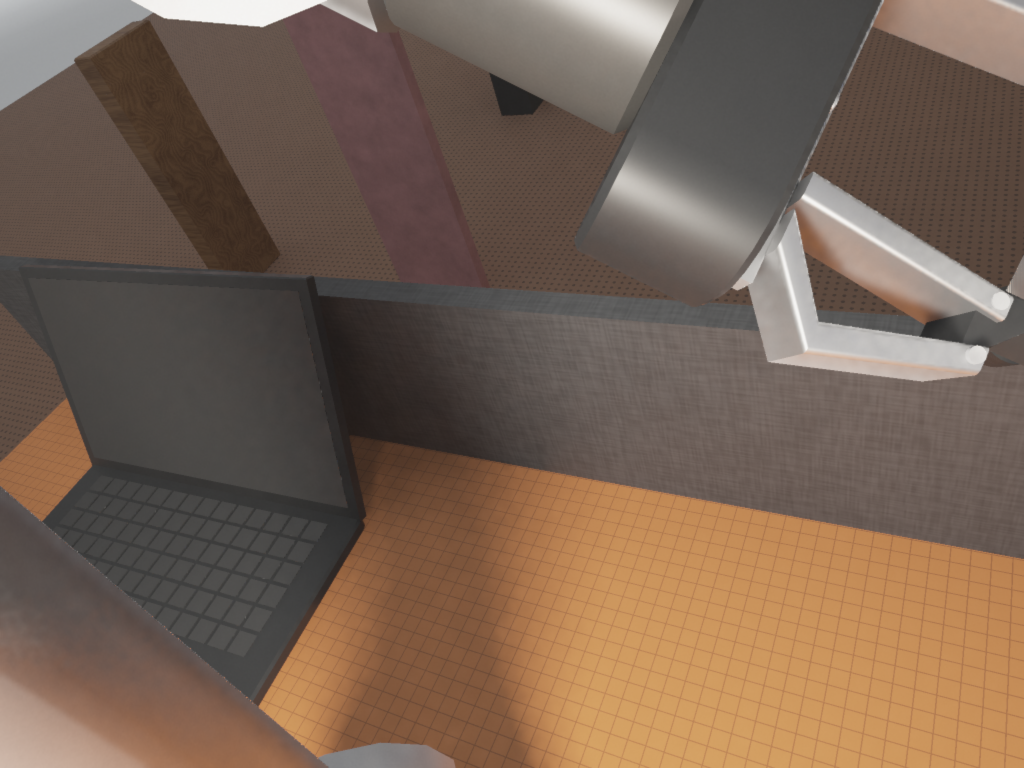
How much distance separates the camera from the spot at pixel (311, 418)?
The camera is 57.7 centimeters from the spot at pixel (311, 418).
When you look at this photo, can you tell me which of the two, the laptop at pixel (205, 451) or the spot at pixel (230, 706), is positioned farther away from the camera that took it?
The farther one is the laptop at pixel (205, 451).
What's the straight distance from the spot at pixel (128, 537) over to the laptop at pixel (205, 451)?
~9.6 centimeters
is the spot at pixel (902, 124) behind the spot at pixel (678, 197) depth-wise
Yes
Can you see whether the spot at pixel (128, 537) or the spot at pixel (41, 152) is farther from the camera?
The farther one is the spot at pixel (41, 152).
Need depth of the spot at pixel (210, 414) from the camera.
The camera is 62.8 centimeters from the spot at pixel (210, 414).
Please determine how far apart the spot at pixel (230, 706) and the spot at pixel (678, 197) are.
Best guess: 17.0 centimeters.
